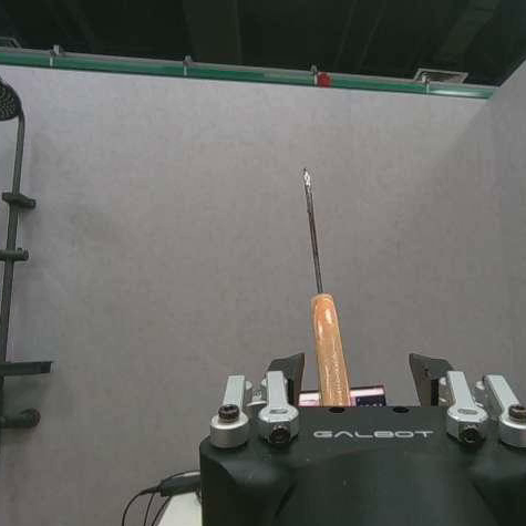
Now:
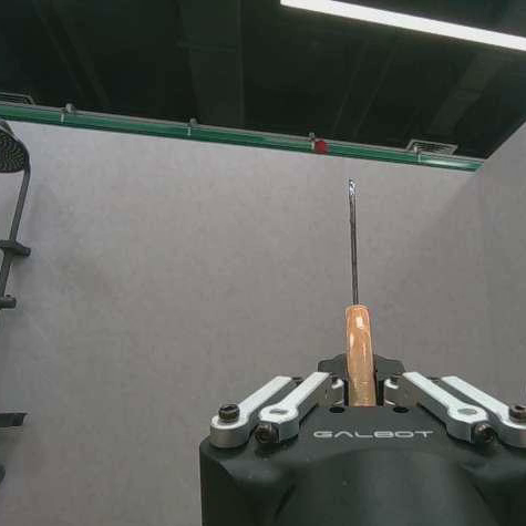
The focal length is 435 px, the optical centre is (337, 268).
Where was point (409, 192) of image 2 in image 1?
[419, 124]
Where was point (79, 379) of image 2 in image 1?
[98, 327]
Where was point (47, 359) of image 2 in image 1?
[65, 309]
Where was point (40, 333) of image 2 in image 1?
[55, 285]
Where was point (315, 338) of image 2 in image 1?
[327, 278]
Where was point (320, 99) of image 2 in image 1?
[321, 28]
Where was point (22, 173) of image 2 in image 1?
[16, 120]
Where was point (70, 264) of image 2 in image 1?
[77, 214]
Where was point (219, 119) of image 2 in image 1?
[216, 55]
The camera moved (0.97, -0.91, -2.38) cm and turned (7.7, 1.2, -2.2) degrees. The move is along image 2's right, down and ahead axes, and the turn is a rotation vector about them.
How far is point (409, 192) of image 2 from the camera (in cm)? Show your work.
Match in image 1: (419, 124)
Lens distortion: small
Without the rotation = (419, 124) rotated by (-7.7, -1.2, 2.2) degrees = (411, 190)
Shift in x = 411 - 409 = 2 px, too small to triangulate
Depth by eye ≈ 192.0 cm
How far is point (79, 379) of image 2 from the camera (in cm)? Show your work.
Match in image 1: (98, 327)
Lens distortion: small
Without the rotation = (98, 327) rotated by (-7.7, -1.2, 2.2) degrees = (76, 379)
Shift in x = 76 - 79 = -3 px, too small to triangulate
Depth by eye ≈ 143.3 cm
